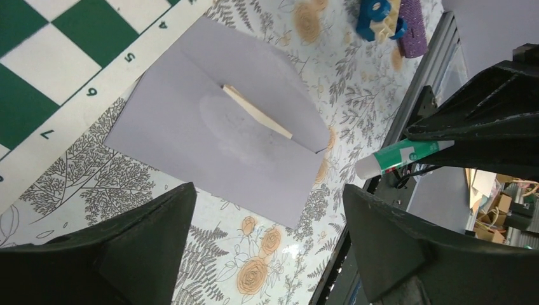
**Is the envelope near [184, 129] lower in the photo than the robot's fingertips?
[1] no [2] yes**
1

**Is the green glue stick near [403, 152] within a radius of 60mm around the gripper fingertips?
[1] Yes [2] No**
2

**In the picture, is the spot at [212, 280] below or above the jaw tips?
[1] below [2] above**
1

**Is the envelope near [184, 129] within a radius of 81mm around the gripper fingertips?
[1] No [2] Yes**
1

